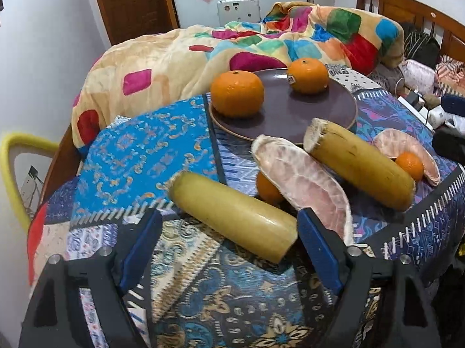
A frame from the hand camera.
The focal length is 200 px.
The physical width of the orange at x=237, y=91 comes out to 2.5 in.
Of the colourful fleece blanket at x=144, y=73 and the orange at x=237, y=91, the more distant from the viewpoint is the colourful fleece blanket.
